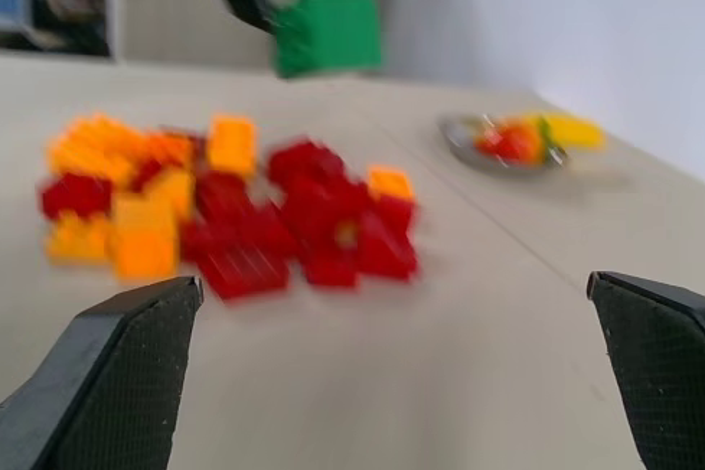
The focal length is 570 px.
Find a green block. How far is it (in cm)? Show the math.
Pixel: (327, 32)
Edges: (276, 35), (378, 27)
Span in the image = √((378 - 276)² + (35 - 27)²) = 102 px
Actual span ≈ 5.5 cm
Depth = focal length × actual span / span in the image = 570 × 5.5 / 102 = 30.7 cm
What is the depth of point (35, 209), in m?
0.349
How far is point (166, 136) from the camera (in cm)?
42.2
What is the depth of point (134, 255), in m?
0.306
